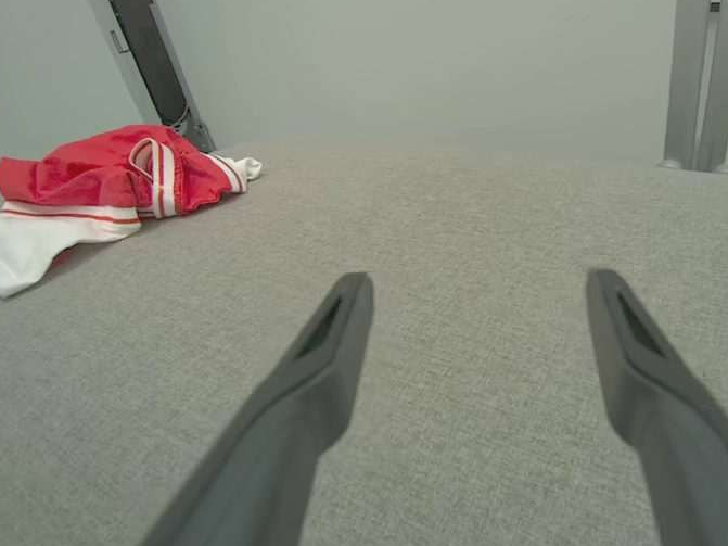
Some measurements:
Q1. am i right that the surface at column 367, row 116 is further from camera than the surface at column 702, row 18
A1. Yes

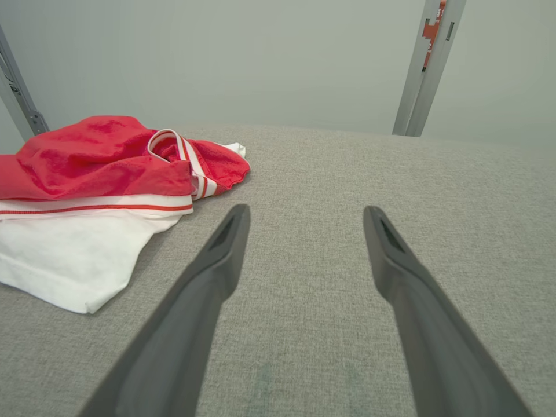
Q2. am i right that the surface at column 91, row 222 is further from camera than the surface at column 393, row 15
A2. No

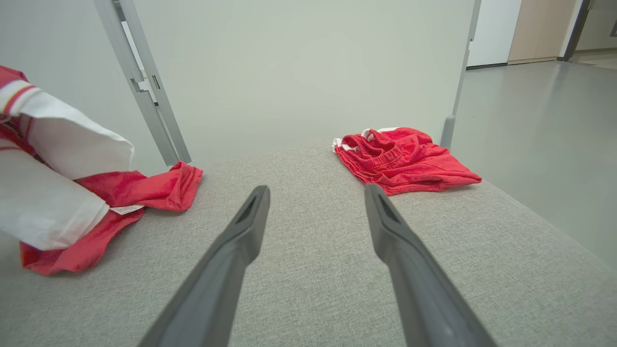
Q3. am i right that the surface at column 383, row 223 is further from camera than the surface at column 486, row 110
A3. No

